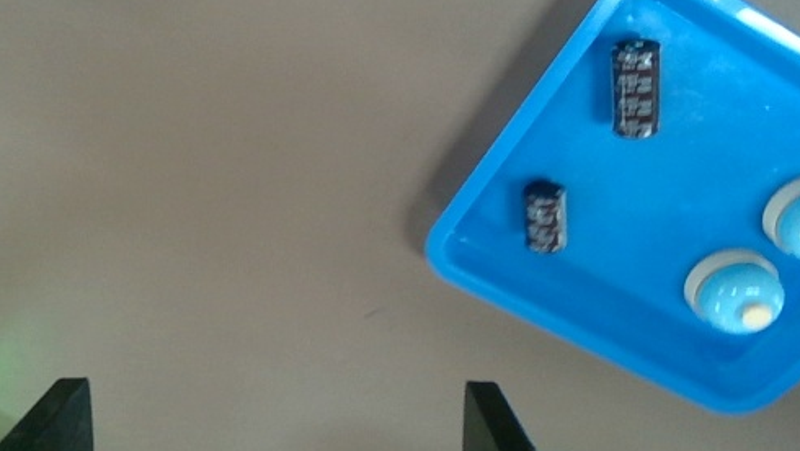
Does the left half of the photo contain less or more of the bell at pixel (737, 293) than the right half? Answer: less
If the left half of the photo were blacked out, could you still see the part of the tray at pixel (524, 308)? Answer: yes
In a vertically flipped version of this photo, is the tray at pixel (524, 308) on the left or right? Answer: right
